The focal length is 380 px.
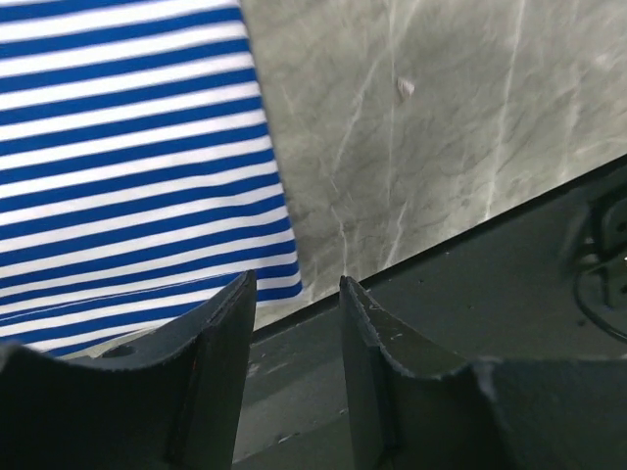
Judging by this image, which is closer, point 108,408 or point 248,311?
point 108,408

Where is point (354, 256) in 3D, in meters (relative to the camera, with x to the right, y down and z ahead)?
(0.019, 0.009, 0.177)

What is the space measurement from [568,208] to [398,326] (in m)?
0.147

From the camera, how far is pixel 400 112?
156mm

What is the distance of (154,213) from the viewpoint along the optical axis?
15.2 cm

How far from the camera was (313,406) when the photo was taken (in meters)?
0.202

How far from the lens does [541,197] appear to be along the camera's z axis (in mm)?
185

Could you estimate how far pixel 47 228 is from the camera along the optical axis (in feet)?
0.481

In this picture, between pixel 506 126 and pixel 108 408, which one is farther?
pixel 506 126

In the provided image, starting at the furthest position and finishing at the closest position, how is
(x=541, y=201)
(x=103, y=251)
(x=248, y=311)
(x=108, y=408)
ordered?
1. (x=541, y=201)
2. (x=103, y=251)
3. (x=248, y=311)
4. (x=108, y=408)

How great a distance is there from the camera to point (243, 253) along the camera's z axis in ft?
0.543

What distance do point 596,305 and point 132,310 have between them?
0.243 metres

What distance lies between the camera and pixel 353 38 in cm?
14.2

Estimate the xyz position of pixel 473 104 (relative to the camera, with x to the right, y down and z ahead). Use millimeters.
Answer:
(68, -56, 160)

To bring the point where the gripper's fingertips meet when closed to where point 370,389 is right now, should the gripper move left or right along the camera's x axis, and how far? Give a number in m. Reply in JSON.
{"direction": "right", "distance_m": 0.017}

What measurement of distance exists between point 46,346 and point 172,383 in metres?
0.139

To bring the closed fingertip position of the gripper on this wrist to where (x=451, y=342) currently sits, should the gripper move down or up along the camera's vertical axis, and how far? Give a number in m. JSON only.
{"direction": "down", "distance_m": 0.038}

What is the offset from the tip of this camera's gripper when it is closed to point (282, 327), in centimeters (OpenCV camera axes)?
(-0.8, 2.5, 3.4)

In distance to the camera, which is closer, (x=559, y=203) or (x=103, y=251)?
(x=103, y=251)

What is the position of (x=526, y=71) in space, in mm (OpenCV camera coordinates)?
(90, -70, 160)

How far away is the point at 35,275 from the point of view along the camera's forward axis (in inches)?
6.00

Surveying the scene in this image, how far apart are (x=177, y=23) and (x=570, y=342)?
25.5cm

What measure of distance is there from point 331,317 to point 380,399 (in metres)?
0.124

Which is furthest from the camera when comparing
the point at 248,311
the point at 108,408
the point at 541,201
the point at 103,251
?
the point at 541,201

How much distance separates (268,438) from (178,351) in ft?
0.511

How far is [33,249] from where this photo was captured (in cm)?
14.9

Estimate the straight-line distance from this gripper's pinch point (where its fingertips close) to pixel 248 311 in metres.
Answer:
0.026
